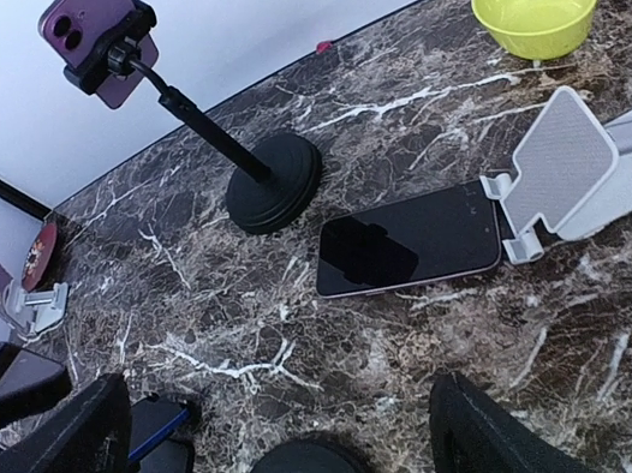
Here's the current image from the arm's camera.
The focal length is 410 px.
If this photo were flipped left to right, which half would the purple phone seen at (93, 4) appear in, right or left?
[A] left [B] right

[B]

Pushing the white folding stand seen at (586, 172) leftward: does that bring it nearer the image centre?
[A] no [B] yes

[B]

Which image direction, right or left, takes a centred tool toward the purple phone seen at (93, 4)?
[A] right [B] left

[B]

